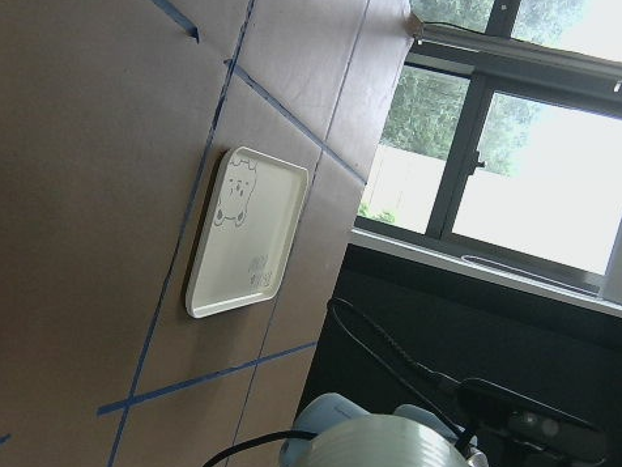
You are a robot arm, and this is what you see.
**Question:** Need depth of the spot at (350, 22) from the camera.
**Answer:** approximately 102.8 cm

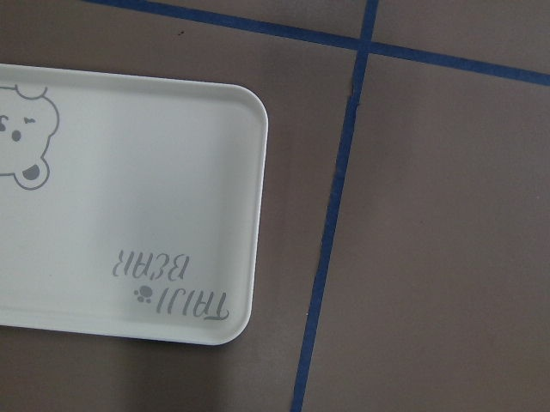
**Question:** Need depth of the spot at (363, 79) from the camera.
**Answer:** approximately 34.8 cm

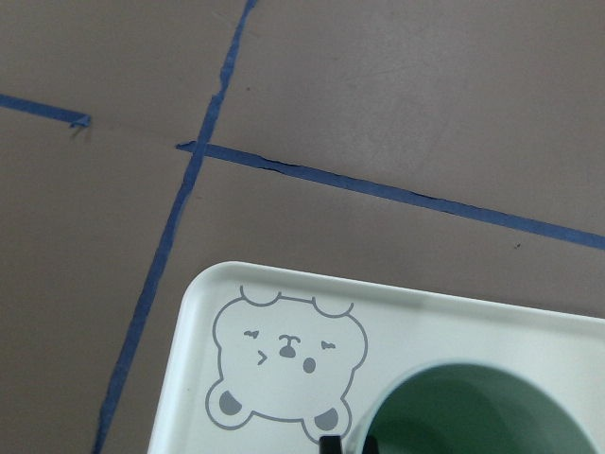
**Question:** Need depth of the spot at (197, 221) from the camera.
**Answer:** approximately 31.1 cm

